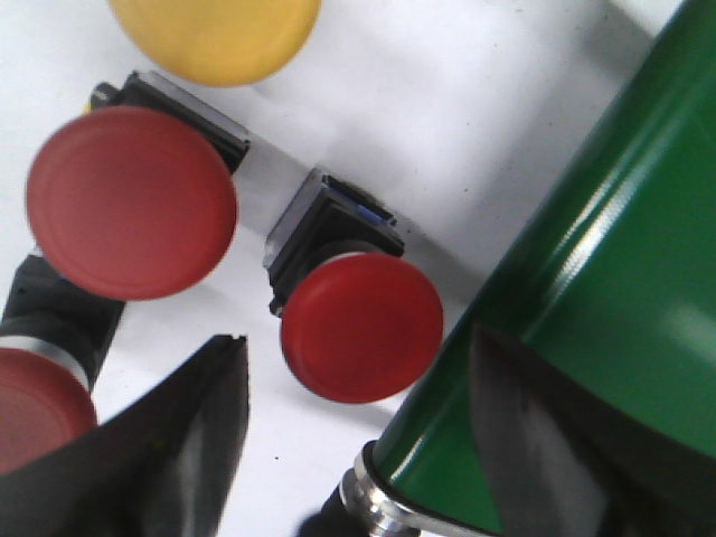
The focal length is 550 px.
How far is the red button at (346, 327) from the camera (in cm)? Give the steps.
Physical size ≈ 3.7 cm
Edge pixels: (282, 327), (442, 327)
Size in pixels = 442 - 282 = 160 px
Distance = focal length * physical size / size in pixels = 550 * 3.7 / 160 = 12.7 cm
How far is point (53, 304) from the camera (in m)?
0.143
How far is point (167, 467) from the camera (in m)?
0.075
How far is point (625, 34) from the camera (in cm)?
18.8
